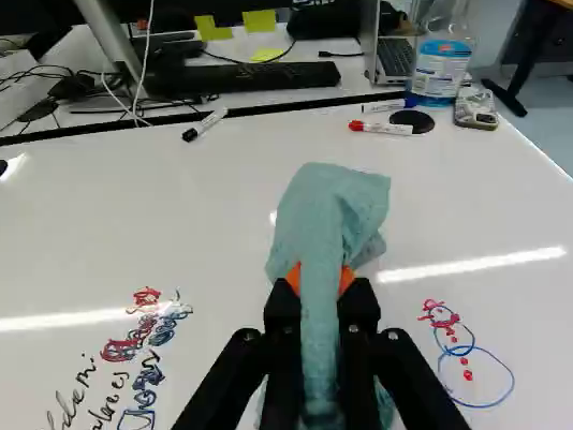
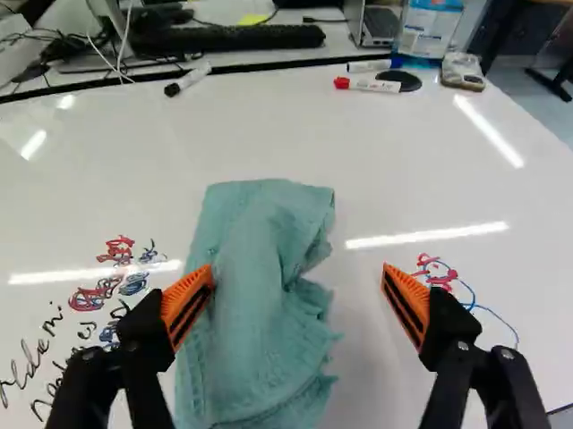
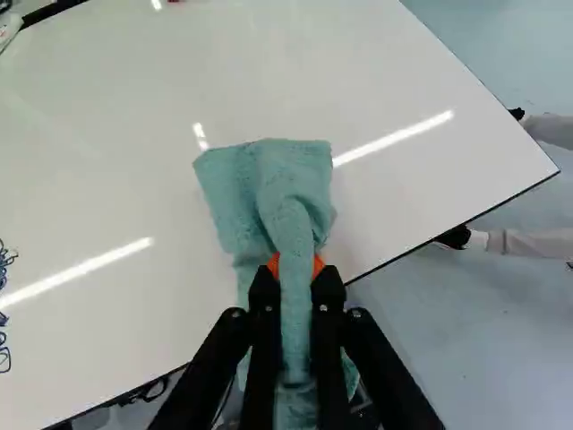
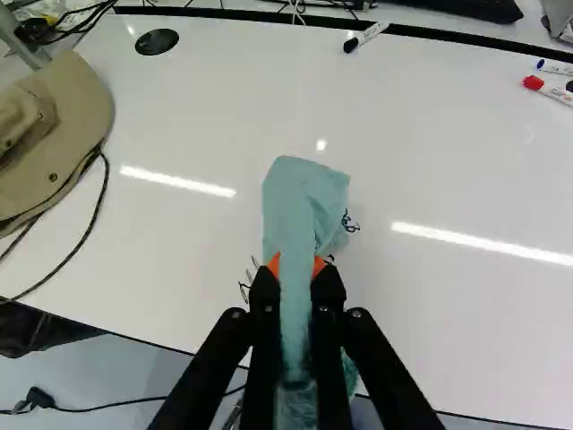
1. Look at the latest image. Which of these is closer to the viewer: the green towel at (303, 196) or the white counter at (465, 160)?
The green towel.
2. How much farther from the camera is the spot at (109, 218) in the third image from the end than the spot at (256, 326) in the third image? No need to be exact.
14 cm.
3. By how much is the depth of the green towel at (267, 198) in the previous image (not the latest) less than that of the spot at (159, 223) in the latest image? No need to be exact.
13 cm.
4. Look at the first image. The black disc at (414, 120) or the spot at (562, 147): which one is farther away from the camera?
The spot at (562, 147).
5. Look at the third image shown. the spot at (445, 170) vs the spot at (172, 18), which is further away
The spot at (172, 18).
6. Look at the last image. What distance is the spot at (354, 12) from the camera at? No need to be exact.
Approximately 44 cm.
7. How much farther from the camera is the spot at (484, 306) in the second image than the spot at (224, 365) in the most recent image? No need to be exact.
9 cm.
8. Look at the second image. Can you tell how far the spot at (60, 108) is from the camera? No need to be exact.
Approximately 39 cm.
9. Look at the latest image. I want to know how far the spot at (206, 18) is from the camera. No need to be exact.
Approximately 44 cm.
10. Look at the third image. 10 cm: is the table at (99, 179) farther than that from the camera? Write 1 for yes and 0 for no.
1
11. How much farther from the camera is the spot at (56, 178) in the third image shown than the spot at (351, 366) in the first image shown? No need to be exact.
14 cm.
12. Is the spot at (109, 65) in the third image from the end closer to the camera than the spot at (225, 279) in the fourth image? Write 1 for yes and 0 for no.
0
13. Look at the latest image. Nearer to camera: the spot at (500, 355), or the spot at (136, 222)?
The spot at (500, 355).
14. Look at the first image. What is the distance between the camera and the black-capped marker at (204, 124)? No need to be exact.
Approximately 54 cm.
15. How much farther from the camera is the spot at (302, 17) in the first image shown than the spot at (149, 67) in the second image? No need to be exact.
35 cm.
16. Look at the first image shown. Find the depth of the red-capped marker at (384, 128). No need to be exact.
Approximately 48 cm.
